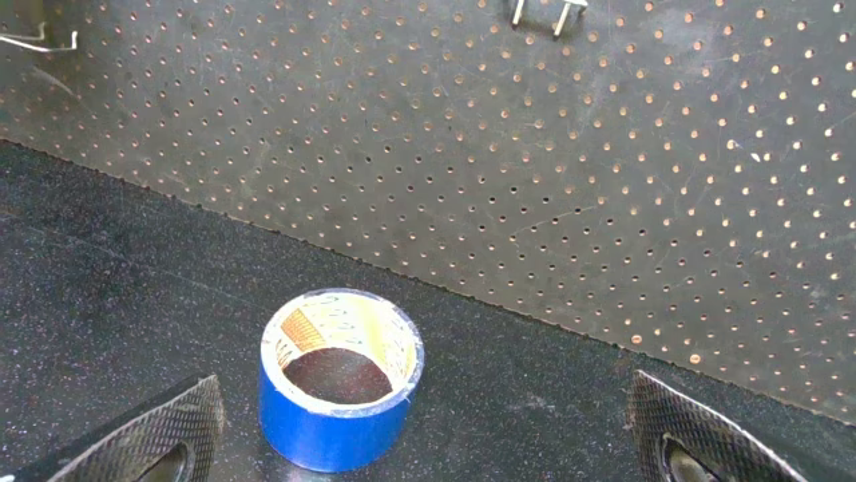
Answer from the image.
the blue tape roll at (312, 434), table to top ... 49 millimetres
